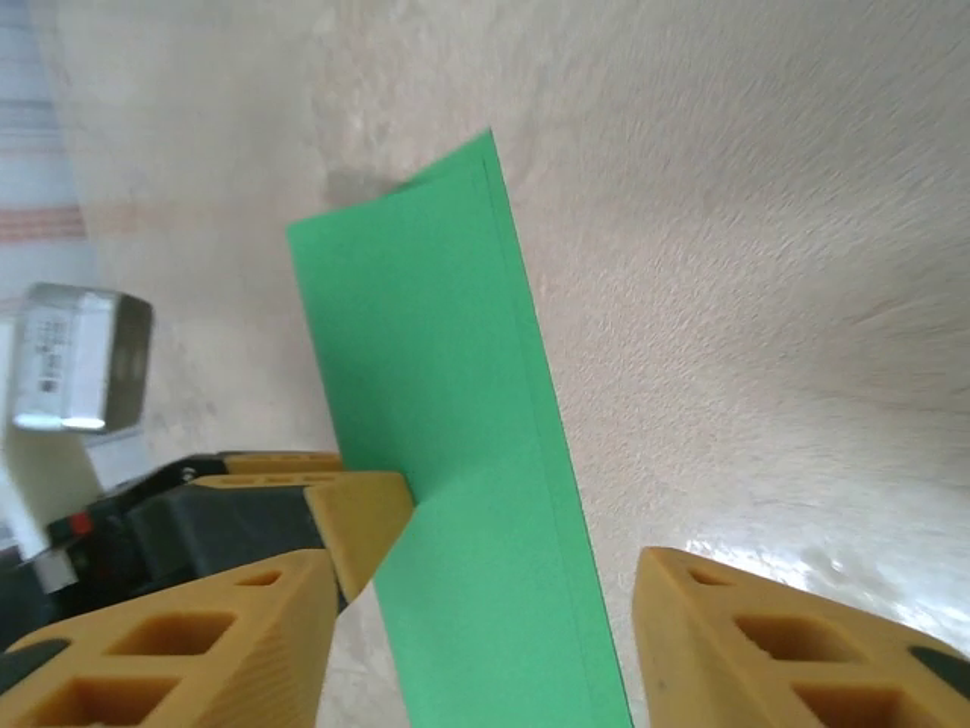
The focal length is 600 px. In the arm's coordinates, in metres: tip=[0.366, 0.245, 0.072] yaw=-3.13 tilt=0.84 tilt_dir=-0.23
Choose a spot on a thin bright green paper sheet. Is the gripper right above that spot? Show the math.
Thin bright green paper sheet: at (413, 276)
Where the gripper would land: (687, 460)
Gap right in the image ~ -0.091 m
Gap up in the image ~ 0.031 m
Image right, in the arm's axes = (cos(yaw), sin(yaw)) = (cos(-3.13), sin(-3.13)) = (-1.000, -0.012)
Image up, in the arm's axes = (-sin(yaw), cos(yaw)) = (0.012, -1.000)
Move = gap right * image right + gap up * image up = -0.091 * (-1.000, -0.012) + 0.031 * (0.012, -1.000) = (0.091, -0.030) m
Target = tip + move = (0.366, 0.245) + (0.091, -0.030) = (0.457, 0.215) m
Length of the move = sqrt(0.091**2 + (-0.030)**2) = 0.096 m
Lined up (within 0.02 m)? 0.096 >= 0.02, so no
